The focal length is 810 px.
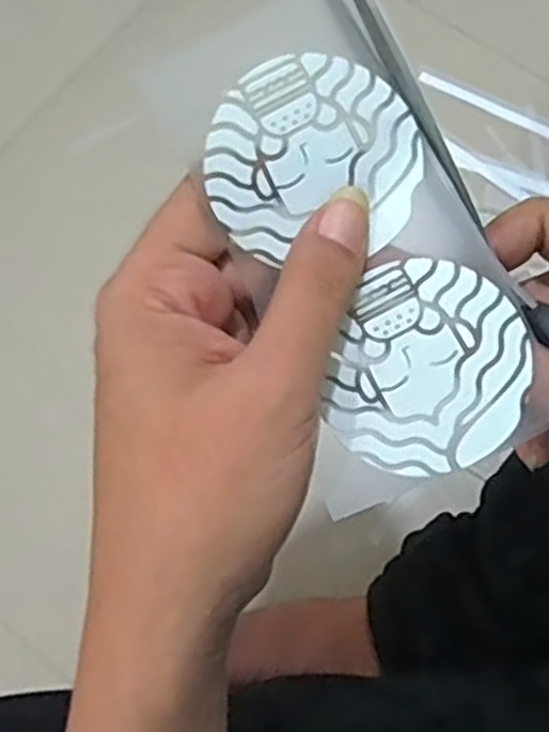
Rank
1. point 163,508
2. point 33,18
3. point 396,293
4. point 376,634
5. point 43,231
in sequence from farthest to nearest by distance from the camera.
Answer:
point 33,18, point 43,231, point 376,634, point 396,293, point 163,508

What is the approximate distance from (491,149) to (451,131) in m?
0.04

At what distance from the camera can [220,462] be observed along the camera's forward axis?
226 millimetres

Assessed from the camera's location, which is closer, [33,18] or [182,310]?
[182,310]

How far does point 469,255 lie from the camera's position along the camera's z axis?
0.810ft

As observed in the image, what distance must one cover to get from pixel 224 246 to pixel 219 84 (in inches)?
16.61

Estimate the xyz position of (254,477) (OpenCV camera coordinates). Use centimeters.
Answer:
(-0.5, 3.0, 22.8)

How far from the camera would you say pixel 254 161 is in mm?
244

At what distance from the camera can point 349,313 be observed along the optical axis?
256 mm

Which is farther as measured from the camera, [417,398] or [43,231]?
[43,231]

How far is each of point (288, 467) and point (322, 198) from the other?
0.08 meters

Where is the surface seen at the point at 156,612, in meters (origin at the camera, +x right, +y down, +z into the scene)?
(-0.031, 0.065, 0.229)

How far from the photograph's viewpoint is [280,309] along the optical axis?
0.767 ft

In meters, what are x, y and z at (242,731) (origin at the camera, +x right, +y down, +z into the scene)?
(-0.014, 0.175, 0.416)

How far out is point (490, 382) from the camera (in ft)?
0.82

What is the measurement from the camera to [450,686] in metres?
0.47

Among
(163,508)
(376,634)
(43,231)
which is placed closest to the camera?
(163,508)

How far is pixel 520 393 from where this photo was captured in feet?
0.82

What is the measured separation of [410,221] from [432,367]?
0.153ft

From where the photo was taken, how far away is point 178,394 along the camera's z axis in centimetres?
23.0

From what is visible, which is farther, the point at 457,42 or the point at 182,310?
the point at 457,42

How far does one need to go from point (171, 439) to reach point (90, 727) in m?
0.08

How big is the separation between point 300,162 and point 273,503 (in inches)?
4.04
